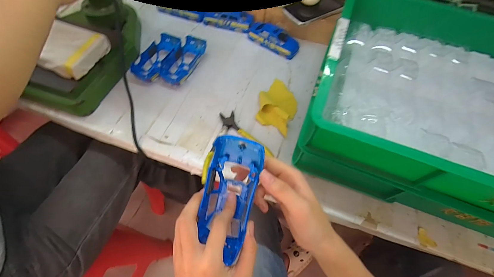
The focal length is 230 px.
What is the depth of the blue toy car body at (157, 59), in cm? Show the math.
Edges: (174, 36), (137, 78)
Physical span ~ 12.3 cm
Span in the image = sqrt((174 - 137)**2 + (78 - 36)**2) = 56 px
Distance from the camera = focal length * physical span / span in the image = 230 * 12.3 / 56 = 50.5 cm
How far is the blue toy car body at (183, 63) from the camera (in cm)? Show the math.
Edges: (202, 39), (167, 82)
Physical span ~ 12.2 cm
Span in the image = sqrt((202 - 167)**2 + (82 - 39)**2) = 55 px
Distance from the camera = focal length * physical span / span in the image = 230 * 12.2 / 55 = 51.0 cm
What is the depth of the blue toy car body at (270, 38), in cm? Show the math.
Edges: (249, 27), (297, 52)
Physical span ~ 13.1 cm
Span in the image = sqrt((297 - 249)**2 + (52 - 27)**2) = 54 px
Distance from the camera = focal length * physical span / span in the image = 230 * 13.1 / 54 = 55.8 cm
